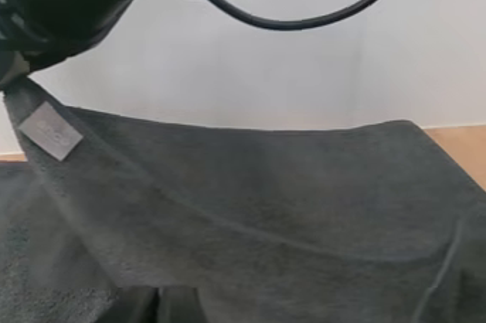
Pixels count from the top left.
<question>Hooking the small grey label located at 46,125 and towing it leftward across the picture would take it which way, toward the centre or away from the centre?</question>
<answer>away from the centre</answer>
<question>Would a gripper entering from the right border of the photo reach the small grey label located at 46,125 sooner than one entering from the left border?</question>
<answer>no</answer>
